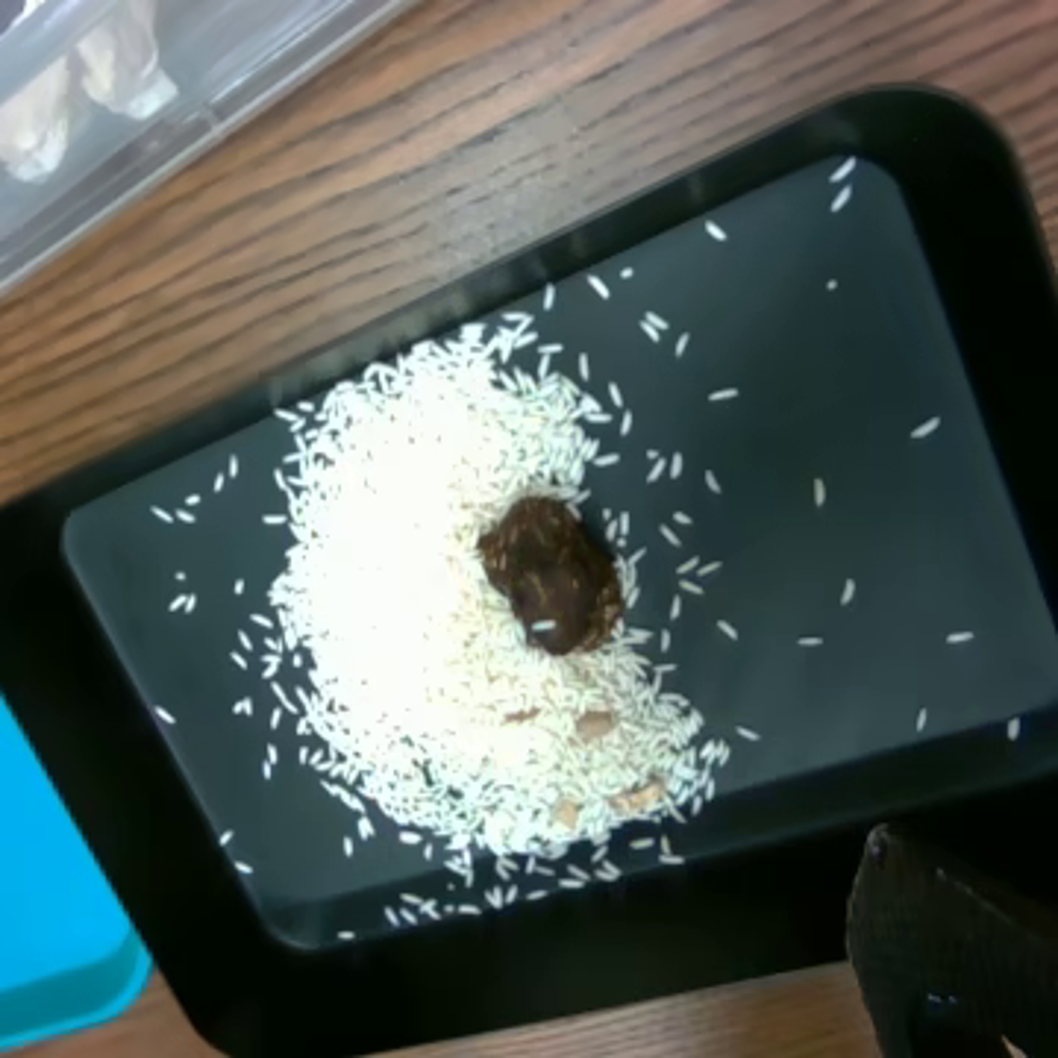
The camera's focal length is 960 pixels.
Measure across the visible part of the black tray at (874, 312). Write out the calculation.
True size ≈ 19.5 cm
Edge pixels: (442, 293), (766, 972)
Size in the image = √((766 - 442)² + (972 - 293)²) = 752 px
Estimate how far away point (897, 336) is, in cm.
22.1
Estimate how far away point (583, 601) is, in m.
0.237
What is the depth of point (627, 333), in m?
0.235
